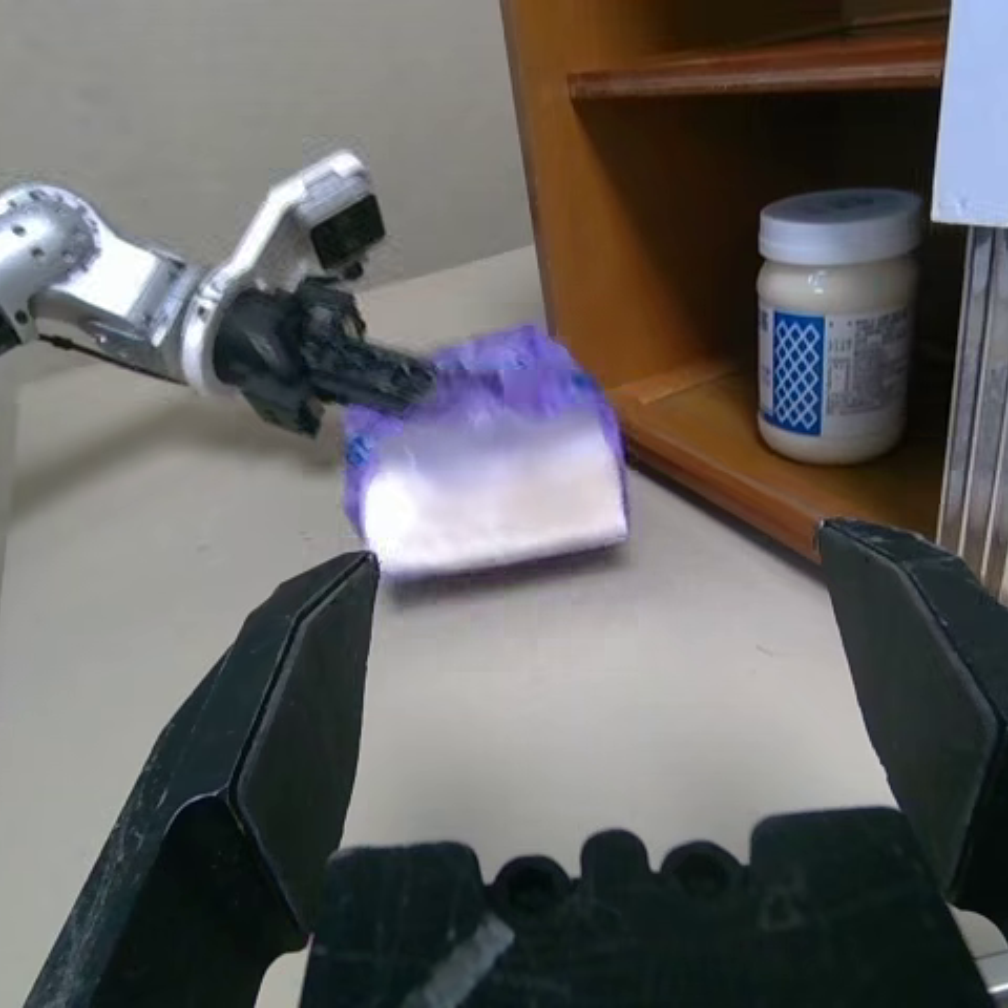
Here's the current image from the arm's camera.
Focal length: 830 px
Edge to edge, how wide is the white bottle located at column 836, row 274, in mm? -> 47
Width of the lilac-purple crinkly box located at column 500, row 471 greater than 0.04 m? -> Yes
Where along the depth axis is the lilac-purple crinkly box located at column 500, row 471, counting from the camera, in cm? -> 27
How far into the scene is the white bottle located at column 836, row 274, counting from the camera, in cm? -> 26
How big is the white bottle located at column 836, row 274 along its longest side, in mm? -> 91
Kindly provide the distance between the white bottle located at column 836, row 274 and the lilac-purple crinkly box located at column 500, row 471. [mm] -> 122
